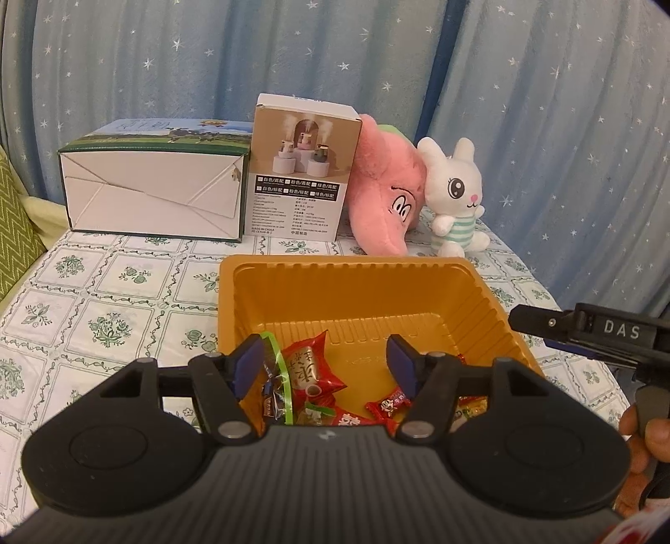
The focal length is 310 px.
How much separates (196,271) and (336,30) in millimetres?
544

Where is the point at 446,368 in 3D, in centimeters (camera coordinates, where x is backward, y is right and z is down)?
(-9.0, 3.8, 3.2)

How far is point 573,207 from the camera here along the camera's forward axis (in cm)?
64.4

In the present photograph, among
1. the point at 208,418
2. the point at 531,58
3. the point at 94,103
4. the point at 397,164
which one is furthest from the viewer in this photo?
the point at 94,103

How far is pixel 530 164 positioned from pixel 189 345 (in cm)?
80.4

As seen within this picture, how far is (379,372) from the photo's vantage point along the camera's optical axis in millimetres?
282

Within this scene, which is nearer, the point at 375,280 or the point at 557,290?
the point at 375,280

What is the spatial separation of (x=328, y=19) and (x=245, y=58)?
212mm

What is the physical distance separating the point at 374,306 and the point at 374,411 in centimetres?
11.9

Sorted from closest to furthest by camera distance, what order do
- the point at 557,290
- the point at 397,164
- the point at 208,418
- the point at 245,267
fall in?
the point at 208,418 < the point at 245,267 < the point at 397,164 < the point at 557,290

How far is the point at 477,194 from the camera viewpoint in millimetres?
428

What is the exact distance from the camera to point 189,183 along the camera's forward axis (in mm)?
350

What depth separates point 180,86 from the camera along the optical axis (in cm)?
57.8

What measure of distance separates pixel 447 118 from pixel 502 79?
15.7 cm

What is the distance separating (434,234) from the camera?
0.465 m

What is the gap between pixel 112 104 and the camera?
60.6cm

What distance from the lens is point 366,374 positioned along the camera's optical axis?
0.277 m

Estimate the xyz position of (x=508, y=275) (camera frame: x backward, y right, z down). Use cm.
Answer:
(-48.2, 31.8, 1.8)

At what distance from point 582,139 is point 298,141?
2.423 feet

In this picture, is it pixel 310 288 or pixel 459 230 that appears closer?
pixel 310 288

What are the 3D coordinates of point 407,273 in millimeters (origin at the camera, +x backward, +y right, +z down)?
(-319, 83, 8)

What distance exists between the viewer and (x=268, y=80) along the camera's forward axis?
57.9 centimetres

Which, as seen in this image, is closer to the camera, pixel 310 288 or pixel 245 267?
pixel 245 267
